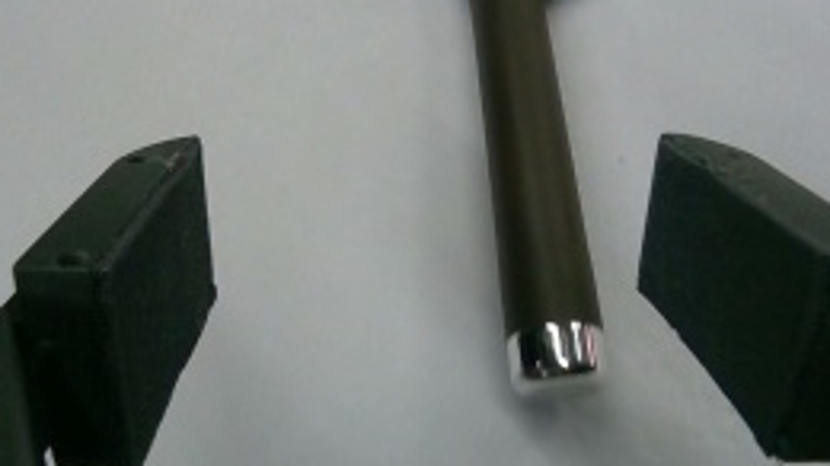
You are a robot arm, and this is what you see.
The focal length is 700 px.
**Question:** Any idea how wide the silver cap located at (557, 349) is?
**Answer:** About 0.017 meters.

